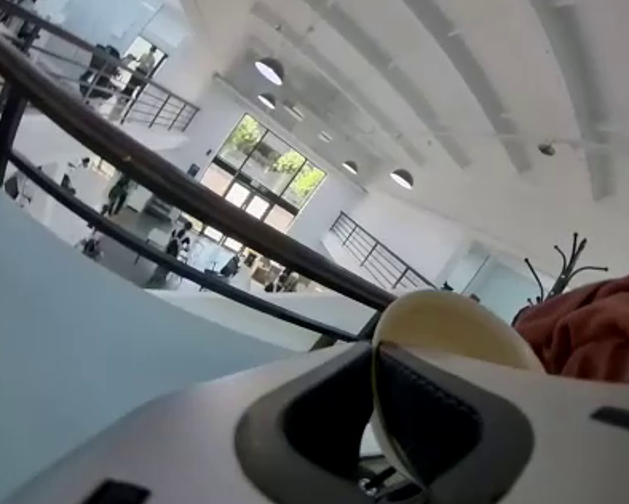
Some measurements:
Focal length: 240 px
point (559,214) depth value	8.5 feet
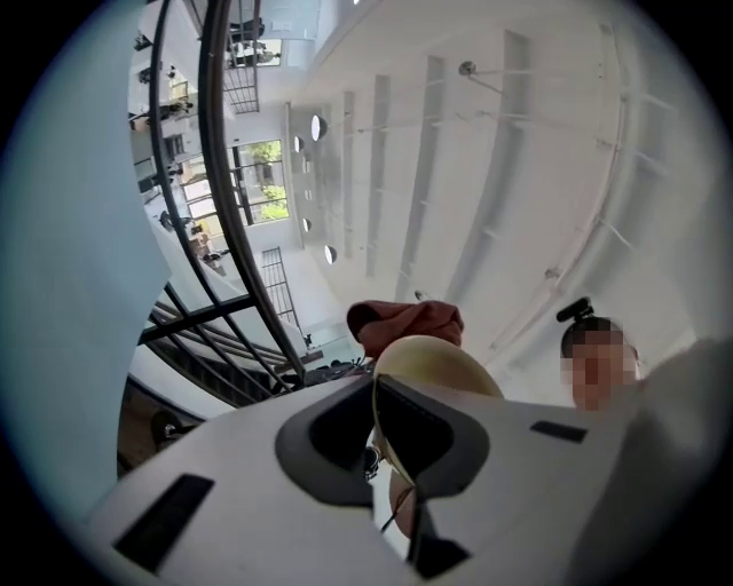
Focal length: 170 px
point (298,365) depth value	4.0 feet
